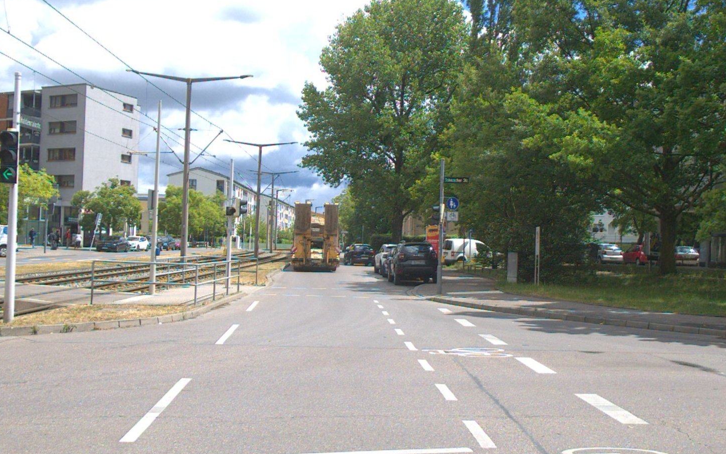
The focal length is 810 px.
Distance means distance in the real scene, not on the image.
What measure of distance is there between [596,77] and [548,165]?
3031mm

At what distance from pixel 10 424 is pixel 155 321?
800cm

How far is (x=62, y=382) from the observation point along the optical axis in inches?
346

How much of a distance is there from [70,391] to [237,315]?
8778 millimetres

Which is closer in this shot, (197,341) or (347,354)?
(347,354)

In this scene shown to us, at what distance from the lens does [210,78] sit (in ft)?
140

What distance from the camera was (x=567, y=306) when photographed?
2008 centimetres

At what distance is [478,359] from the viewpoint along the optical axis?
36.8 ft

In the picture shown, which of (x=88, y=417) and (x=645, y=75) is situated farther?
(x=645, y=75)

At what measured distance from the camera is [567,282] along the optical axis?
95.5 ft

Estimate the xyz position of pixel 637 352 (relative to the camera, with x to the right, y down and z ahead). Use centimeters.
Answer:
(424, 184, 1242)

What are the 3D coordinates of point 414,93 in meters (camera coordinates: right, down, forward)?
(3.93, -9.83, 62.23)

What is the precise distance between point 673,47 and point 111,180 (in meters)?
61.8

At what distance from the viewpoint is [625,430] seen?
22.3 ft

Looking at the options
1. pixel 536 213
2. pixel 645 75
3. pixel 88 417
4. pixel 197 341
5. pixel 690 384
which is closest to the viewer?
pixel 88 417

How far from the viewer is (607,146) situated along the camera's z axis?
2303 centimetres

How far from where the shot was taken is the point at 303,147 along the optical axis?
67.4 m

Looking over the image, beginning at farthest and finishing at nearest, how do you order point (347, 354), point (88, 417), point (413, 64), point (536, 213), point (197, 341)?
point (413, 64), point (536, 213), point (197, 341), point (347, 354), point (88, 417)

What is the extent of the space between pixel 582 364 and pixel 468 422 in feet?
14.4

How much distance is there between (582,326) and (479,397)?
8542 mm

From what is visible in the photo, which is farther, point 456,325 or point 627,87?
point 627,87

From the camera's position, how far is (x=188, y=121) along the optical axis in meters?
42.7

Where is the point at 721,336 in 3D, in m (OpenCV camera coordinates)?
(6.69, 1.94, 15.04)
